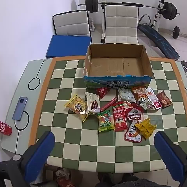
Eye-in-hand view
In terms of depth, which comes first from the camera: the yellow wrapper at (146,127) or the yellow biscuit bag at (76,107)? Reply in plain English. The yellow wrapper sits closer.
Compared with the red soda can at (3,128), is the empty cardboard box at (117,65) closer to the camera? nope
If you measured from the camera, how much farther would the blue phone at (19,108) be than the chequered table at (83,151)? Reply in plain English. The blue phone at (19,108) is farther by 0.143 m.
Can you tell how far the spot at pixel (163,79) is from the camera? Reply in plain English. Around 0.628 m.
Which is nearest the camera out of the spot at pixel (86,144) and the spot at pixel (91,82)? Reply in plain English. The spot at pixel (86,144) is in front.
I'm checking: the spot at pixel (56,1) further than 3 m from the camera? nope
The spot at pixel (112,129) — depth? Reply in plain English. Depth: 0.516 m.
